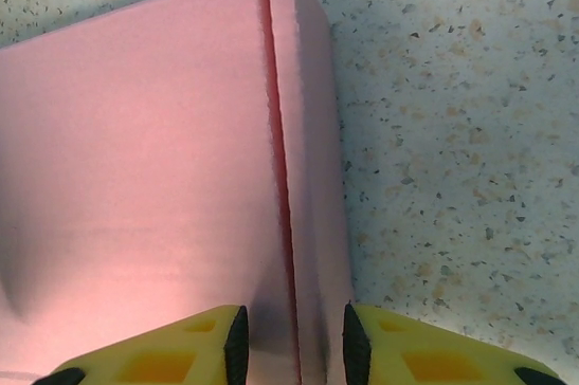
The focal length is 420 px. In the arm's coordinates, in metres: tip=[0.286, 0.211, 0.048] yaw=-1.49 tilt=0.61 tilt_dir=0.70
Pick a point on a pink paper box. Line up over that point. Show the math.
Pink paper box: at (145, 179)
Going straight down, the gripper lands at: (295, 326)
Error right in the picture ≈ -0.039 m
Error up in the picture ≈ 0.034 m
Picture right, in the arm's axes = (cos(yaw), sin(yaw)) = (cos(-1.49), sin(-1.49)) = (0.081, -0.997)
Picture up, in the arm's axes = (-sin(yaw), cos(yaw)) = (0.997, 0.081)
Move = error right × picture right + error up × picture up = -0.039 × (0.081, -0.997) + 0.034 × (0.997, 0.081) = (0.031, 0.042) m
New position = tip + move = (0.286, 0.211) + (0.031, 0.042) = (0.317, 0.253) m
Distance to move = √(0.031² + 0.042²) = 0.052 m
Lined up before moving (within 0.02 m)? 0.052 ≥ 0.02, so no
